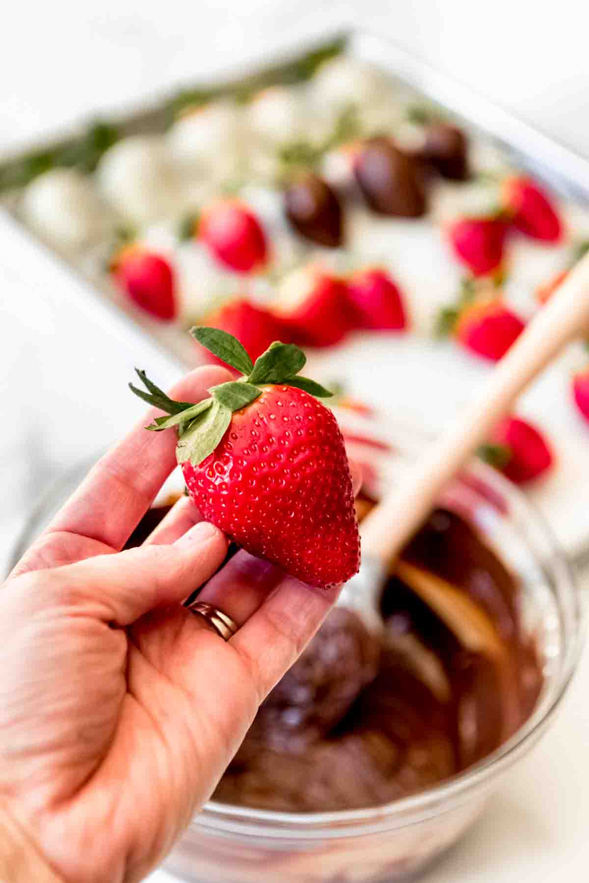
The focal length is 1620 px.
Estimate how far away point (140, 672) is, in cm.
35.9
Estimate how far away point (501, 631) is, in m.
0.480
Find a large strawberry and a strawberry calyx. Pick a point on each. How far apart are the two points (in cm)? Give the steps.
Large strawberry: pixel (268, 461), depth: about 34.4 cm
Strawberry calyx: pixel (224, 395), depth: about 34.5 cm
Difference across the image: about 1.7 cm
Depth difference = 34.5 - 34.4 = 0.1 cm
Total distance = sqrt(difference across the image^2 + depth difference^2) = sqrt(1.7^2 + 0.1^2) = 1.7 cm
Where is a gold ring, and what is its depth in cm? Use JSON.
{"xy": [215, 618], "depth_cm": 37.6}
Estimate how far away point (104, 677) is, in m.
0.342
